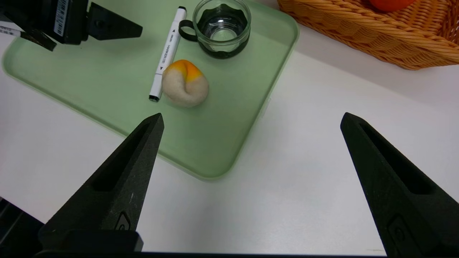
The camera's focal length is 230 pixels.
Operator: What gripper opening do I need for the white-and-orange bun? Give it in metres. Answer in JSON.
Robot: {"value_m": 0.061}
